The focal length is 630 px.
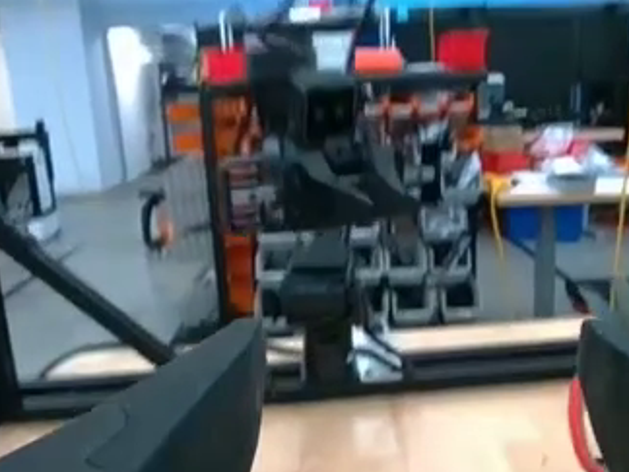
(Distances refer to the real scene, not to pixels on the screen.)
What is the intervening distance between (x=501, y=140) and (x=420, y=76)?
1.976ft

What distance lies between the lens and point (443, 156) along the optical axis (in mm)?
2182

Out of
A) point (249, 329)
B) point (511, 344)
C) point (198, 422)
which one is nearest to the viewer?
point (198, 422)

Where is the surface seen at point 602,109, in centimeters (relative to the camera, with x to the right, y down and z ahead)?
(217.2, -94.8, 453.1)

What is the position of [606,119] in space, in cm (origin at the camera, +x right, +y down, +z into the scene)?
(219.6, -87.3, 451.9)

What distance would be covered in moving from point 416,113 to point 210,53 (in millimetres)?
962

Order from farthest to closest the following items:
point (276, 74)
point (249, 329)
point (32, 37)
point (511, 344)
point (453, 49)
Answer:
point (32, 37)
point (453, 49)
point (511, 344)
point (276, 74)
point (249, 329)

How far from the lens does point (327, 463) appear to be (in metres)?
0.576

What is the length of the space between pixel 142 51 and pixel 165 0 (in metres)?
0.623

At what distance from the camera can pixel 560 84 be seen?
458.6 centimetres

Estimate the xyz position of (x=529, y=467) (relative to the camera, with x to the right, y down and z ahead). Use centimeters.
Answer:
(19.2, 20.7, 54.3)

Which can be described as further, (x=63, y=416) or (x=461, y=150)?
(x=461, y=150)

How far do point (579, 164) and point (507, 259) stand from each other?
1233 millimetres

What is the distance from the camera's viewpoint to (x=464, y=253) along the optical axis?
91.03 inches

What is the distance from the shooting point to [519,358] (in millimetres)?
721

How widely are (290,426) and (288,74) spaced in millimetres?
354

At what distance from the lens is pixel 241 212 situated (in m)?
0.478

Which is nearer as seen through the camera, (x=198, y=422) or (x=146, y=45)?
(x=198, y=422)

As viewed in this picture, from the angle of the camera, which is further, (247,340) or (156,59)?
(156,59)

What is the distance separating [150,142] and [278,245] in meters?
3.784

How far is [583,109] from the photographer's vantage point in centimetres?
456.0

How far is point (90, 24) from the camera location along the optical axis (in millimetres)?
5168

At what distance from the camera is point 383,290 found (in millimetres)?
2305
